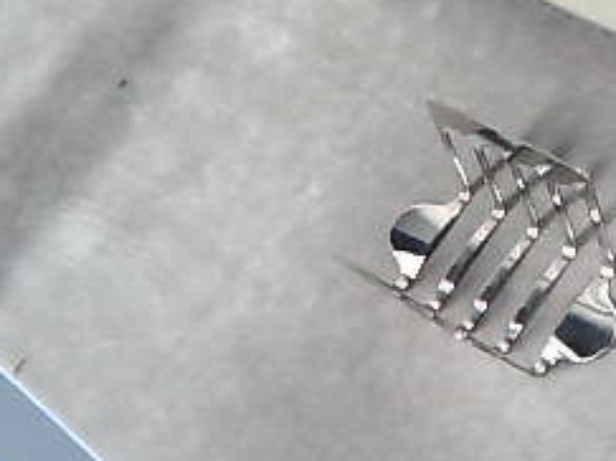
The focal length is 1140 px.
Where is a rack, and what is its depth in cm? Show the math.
Pixel: (513, 239)
Edge pixels: (468, 341), (554, 155)
Apparent span = √((554 − 468)² + (341 − 155)²) = 205 px
Actual span ≈ 8.7 cm
Distance from the camera = focal length × actual span / apparent span = 1140 × 8.7 / 205 = 48.4 cm
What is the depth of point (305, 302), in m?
0.504
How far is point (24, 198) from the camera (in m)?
0.595
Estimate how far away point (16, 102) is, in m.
0.622
